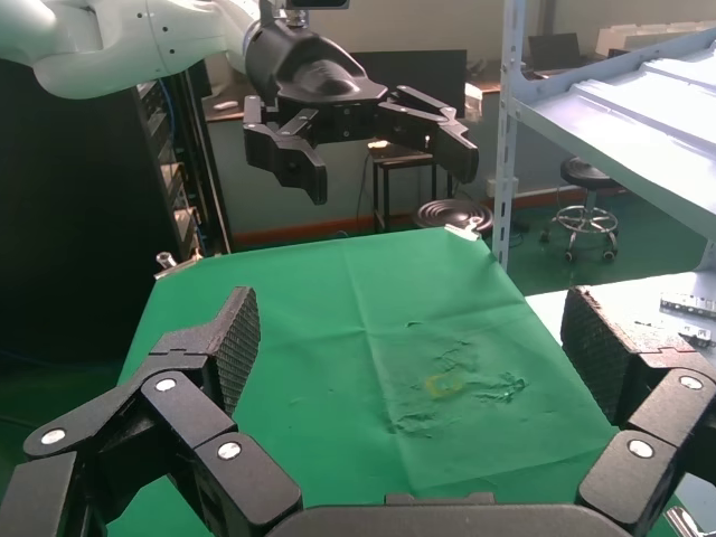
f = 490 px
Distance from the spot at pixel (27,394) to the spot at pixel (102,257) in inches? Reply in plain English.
Estimated: 29.2 inches.

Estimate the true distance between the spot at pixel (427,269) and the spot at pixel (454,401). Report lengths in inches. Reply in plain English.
They're about 12.6 inches apart.

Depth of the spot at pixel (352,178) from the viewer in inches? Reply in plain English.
I'd say 120.3 inches.

